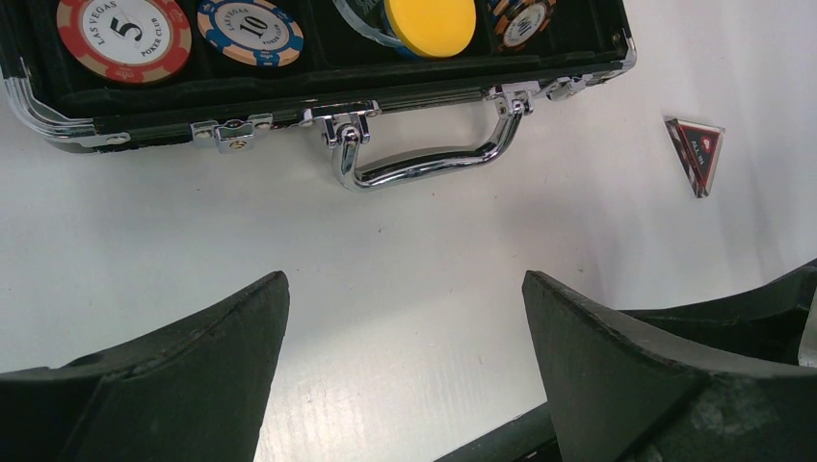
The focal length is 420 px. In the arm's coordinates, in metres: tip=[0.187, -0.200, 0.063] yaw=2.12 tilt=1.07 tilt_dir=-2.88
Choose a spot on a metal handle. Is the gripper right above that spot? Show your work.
Metal handle: pixel (407, 167)
Spot straight below the gripper: (351, 282)
Gap right in the image ≈ 0.024 m
Gap up in the image ≈ 0.057 m
Image right, in the arm's axes = (cos(yaw), sin(yaw)) = (cos(2.12), sin(2.12)) = (-0.522, 0.853)
Image up, in the arm's axes = (-sin(yaw), cos(yaw)) = (-0.853, -0.522)
Move = gap right × image right + gap up × image up = 0.024 × (-0.522, 0.853) + 0.057 × (-0.853, -0.522) = (-0.061, -0.009) m
Goal = tip + move = (0.187, -0.200) + (-0.061, -0.009) = (0.126, -0.209) m
Distance to move = √((-0.061)² + (-0.009)²) = 0.062 m
Lined up (within 0.02 m)? 0.062 ≥ 0.02, so no
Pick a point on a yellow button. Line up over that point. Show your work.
Yellow button: pixel (433, 23)
Spot straight below the gripper: (351, 282)
Gap right in the image ≈ 0.028 m
Gap up in the image ≈ 0.125 m
Image right, in the arm's axes = (cos(yaw), sin(yaw)) = (cos(2.12), sin(2.12)) = (-0.522, 0.853)
Image up, in the arm's axes = (-sin(yaw), cos(yaw)) = (-0.853, -0.522)
Move = gap right × image right + gap up × image up = 0.028 × (-0.522, 0.853) + 0.125 × (-0.853, -0.522) = (-0.121, -0.041) m
Goal = tip + move = (0.187, -0.200) + (-0.121, -0.041) = (0.066, -0.241) m
Distance to move = √((-0.121)² + (-0.041)²) = 0.128 m
Lined up already (within 0.02 m)? 0.128 ≥ 0.02, so no
